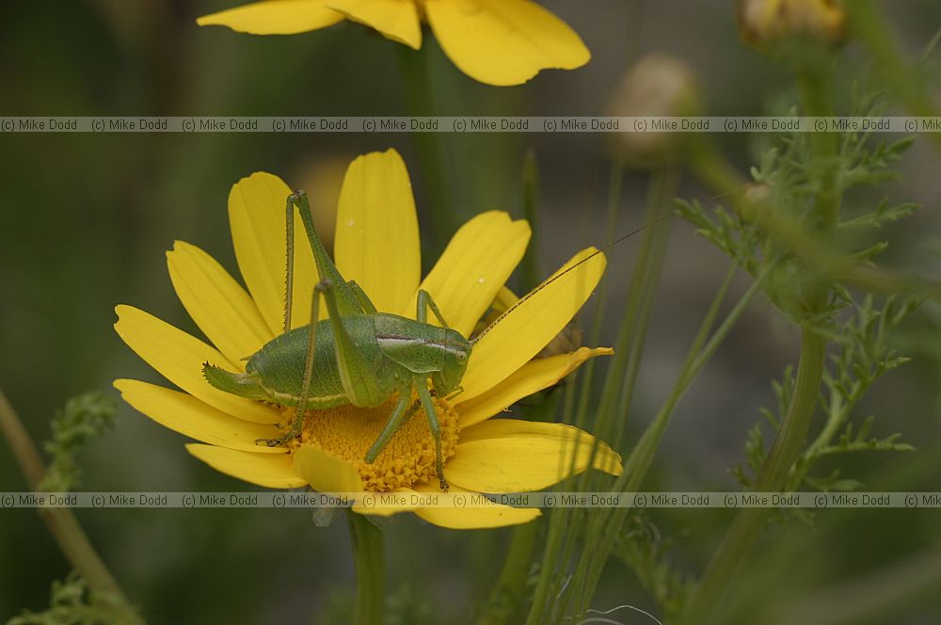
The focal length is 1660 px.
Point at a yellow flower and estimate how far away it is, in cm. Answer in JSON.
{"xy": [390, 289], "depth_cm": 16.4}
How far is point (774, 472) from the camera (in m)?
0.134
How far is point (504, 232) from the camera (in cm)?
16.0
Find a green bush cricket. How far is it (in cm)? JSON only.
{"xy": [358, 352], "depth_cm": 14.7}
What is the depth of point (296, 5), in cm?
16.4
